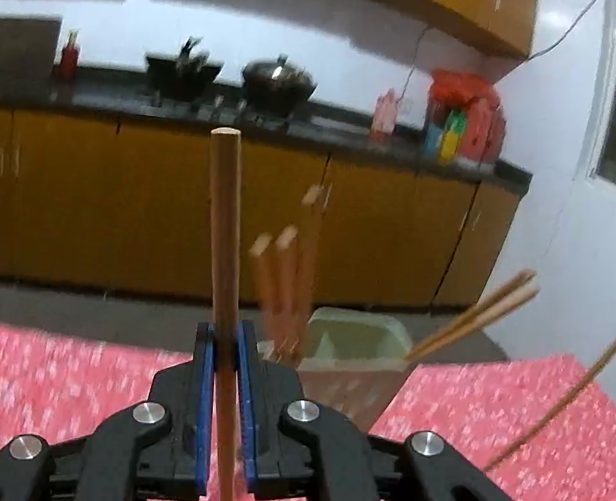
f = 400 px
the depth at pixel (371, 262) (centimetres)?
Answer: 174.5cm
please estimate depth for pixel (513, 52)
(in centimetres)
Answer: 183.4cm
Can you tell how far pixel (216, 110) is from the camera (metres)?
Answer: 1.368m
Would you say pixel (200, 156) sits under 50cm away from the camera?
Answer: no
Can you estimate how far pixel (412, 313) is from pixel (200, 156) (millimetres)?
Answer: 1339mm
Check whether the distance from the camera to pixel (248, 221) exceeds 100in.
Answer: no
